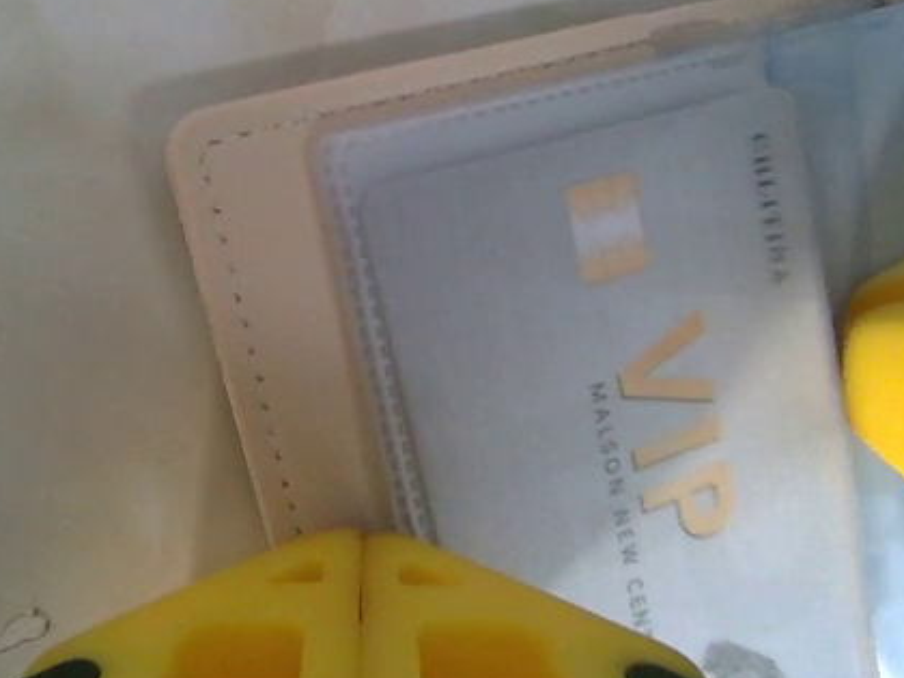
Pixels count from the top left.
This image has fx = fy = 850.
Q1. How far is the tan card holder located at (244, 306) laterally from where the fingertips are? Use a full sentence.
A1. The left/right gap between the gripper fingers and the tan card holder located at (244, 306) measures 1.2cm to the left.

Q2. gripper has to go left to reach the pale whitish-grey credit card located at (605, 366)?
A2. No.

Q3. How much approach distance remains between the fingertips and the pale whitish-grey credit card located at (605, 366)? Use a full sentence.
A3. Along the tool axis, the pale whitish-grey credit card located at (605, 366) sits beyond the tool tip by 1.2cm.

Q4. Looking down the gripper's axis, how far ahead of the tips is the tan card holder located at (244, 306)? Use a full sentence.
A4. The fingertips would draw even with the tan card holder located at (244, 306) after a forward move of 0.7cm.

